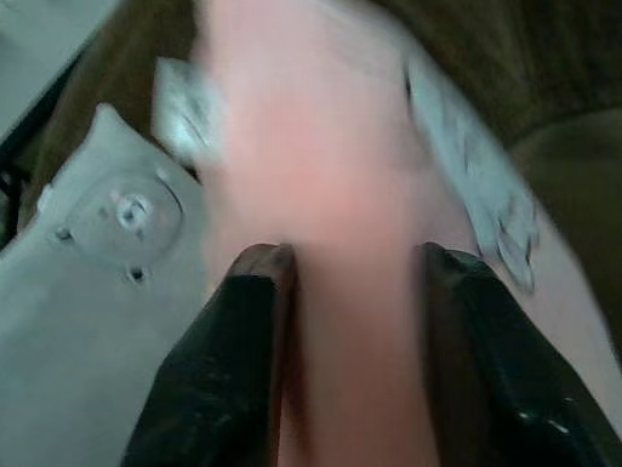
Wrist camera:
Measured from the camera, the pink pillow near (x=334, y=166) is 0.12m away.
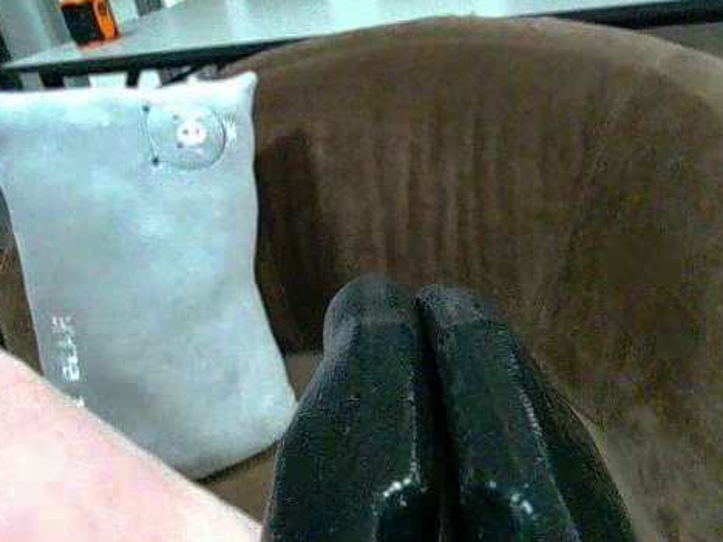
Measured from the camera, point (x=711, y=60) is 0.57m away.
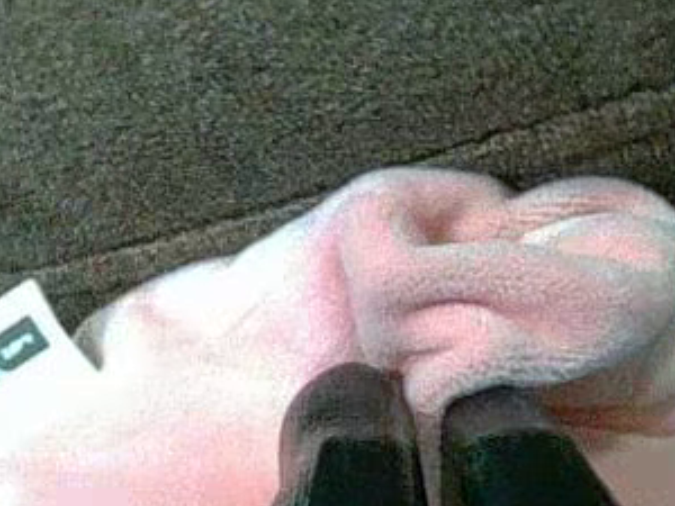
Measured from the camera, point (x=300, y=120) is 0.10m away.
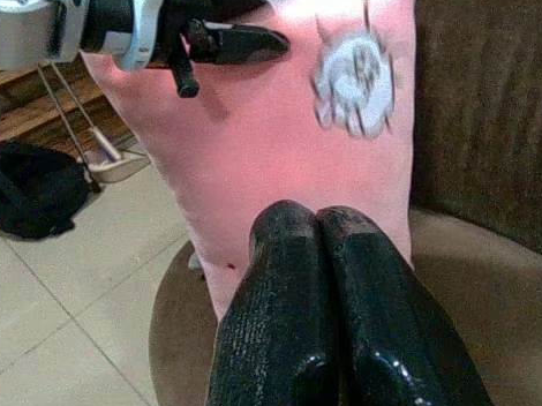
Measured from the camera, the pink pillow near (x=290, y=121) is 0.37m away.
